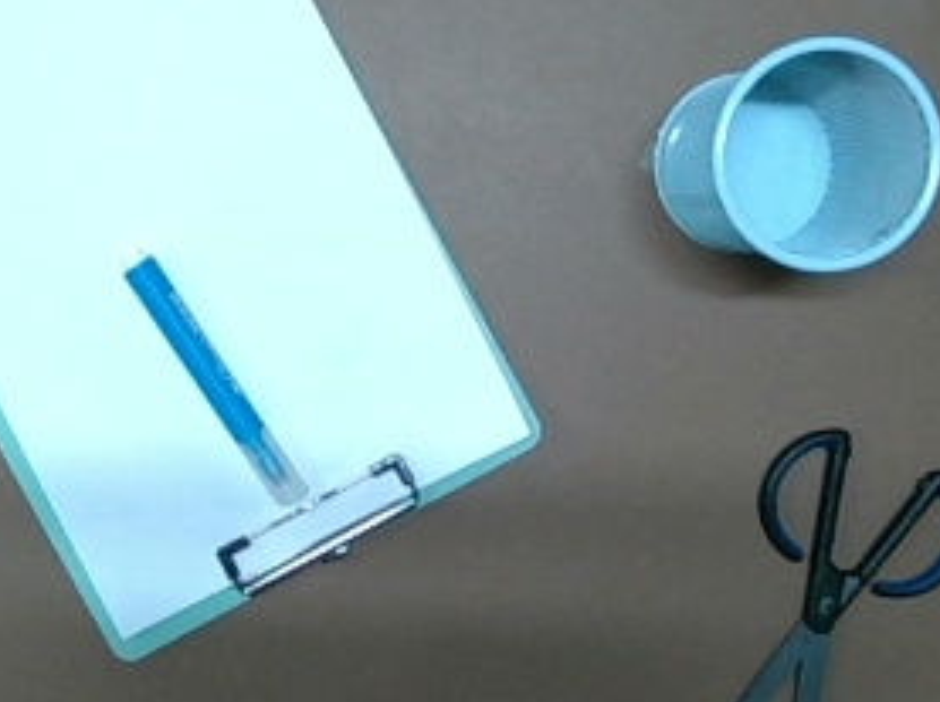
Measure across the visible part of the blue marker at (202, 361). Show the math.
Physical size ≈ 12.9 cm
Endpoints: (136, 262), (294, 499)
Size in the image = √((294 - 136)² + (499 - 262)²) = 285 px
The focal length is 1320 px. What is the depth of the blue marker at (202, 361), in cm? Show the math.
Depth = focal length · physical size / size in the image = 1320 · 12.9 / 285 = 59.7 cm
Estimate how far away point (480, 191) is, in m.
0.597
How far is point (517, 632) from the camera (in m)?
0.604
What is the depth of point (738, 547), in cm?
60.2
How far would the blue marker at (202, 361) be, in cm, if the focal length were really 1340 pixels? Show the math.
Depth = focal length · physical size / size in the image = 1340 · 12.9 / 285 = 60.7 cm
